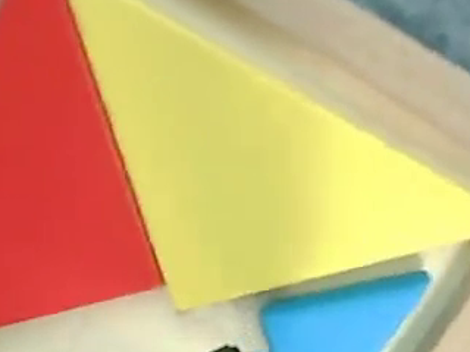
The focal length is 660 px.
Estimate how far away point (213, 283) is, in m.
0.130
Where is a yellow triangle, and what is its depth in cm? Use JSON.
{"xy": [263, 192], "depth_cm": 12.4}
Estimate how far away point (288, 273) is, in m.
0.128
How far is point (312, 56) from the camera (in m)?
0.119
